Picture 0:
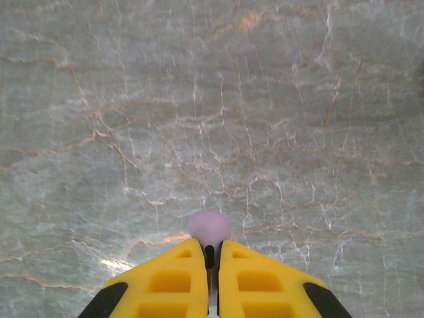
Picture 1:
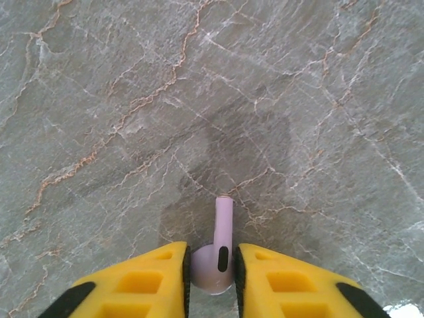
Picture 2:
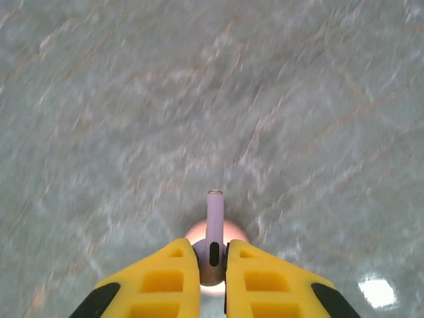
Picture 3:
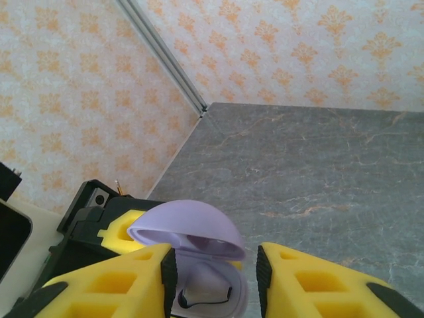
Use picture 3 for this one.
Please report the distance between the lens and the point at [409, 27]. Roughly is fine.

Depth: 16 inches.

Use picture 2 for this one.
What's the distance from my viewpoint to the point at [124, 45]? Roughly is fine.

Its depth is about 8 inches.

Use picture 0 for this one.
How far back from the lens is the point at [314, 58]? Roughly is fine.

Somewhere near 8 inches.

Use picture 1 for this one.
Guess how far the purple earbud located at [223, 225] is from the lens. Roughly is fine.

The camera is 3 inches from the purple earbud located at [223, 225].

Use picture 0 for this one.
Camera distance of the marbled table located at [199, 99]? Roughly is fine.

Estimated at 8 inches.

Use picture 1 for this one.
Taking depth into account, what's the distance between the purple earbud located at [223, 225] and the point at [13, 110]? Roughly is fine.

Close to 4 inches.

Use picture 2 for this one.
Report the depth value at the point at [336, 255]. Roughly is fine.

It's 7 inches away.

